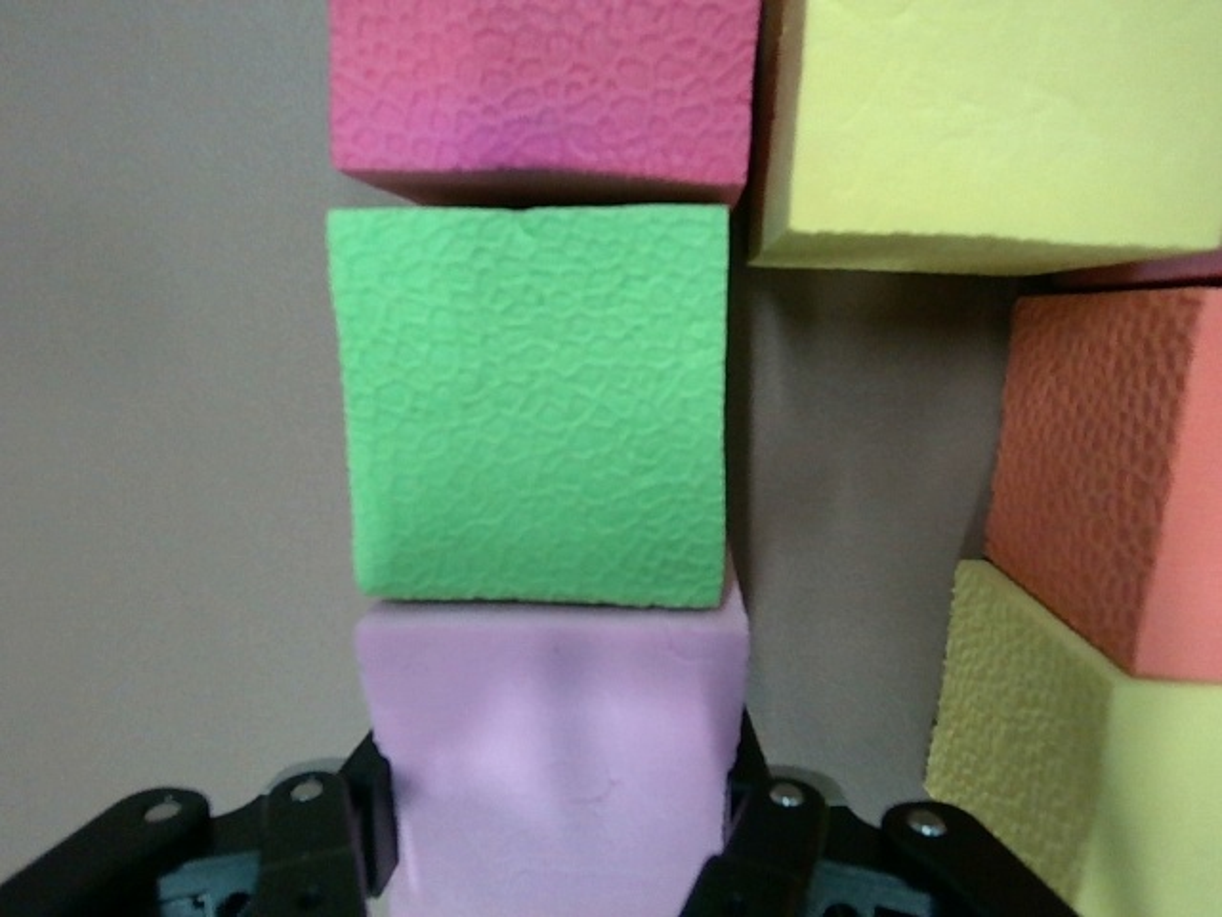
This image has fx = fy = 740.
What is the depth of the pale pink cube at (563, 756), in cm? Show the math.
True span ≈ 5.7 cm
Edges: (393, 773), (737, 739)
Span in pixels = √((737 - 393)² + (773 - 739)²) = 346 px
Depth = focal length · true span / span in pixels = 740 · 5.7 / 346 = 12.2 cm
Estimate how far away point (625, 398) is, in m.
0.11
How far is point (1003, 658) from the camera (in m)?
0.15
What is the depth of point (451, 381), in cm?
10.7
